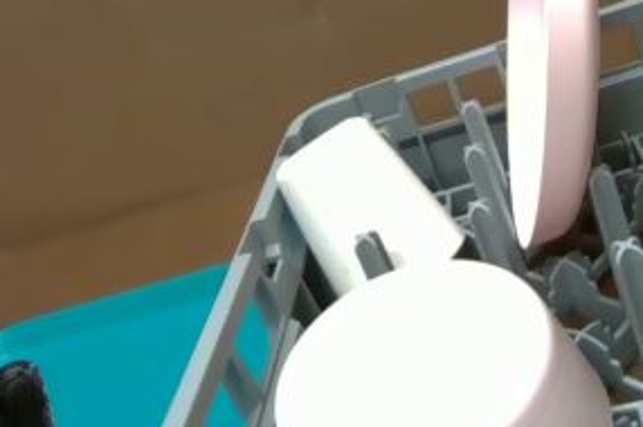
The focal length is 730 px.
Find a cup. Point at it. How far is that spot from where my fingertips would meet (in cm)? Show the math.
Where the fingertips would meet: pixel (394, 404), depth ≈ 9.5 cm
Cup: pixel (444, 412), depth ≈ 21.7 cm
Ahead = object depth - fingertip depth = 21.7 - 9.5 = 12.2 cm
Right of the fingertips ≈ 1.4 cm
Down from the fingertips ≈ 4.7 cm
Straight-line distance = √(ahead² + right² + down²) = √(12.2² + 1.4² + 4.7²) = 13.1 cm
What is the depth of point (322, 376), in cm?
24.9
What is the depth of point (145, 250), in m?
0.640
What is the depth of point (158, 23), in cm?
62.0
